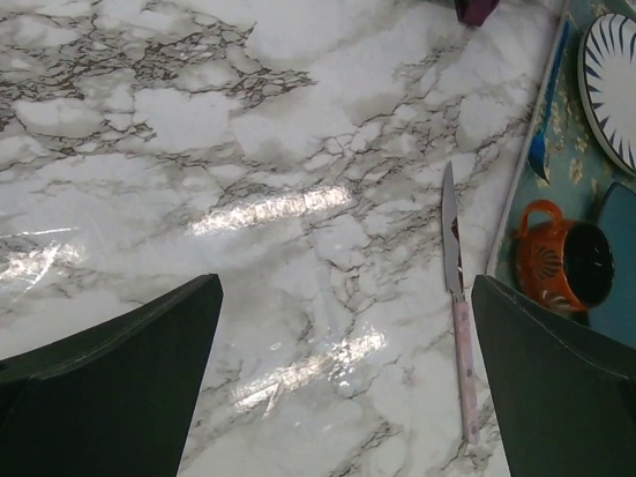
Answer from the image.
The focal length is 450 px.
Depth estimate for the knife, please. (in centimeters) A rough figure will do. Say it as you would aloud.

thirty-eight centimetres

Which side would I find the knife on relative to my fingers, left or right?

right

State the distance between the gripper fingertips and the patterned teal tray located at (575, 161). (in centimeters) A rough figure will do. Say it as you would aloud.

forty-two centimetres

